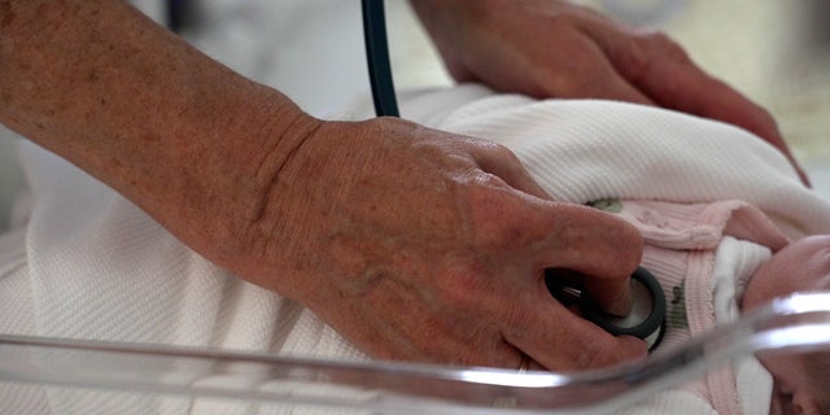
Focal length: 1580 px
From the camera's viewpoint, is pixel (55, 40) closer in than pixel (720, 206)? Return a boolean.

True

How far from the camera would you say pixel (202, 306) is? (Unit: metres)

0.502

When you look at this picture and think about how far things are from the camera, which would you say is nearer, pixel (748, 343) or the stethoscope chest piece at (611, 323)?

pixel (748, 343)

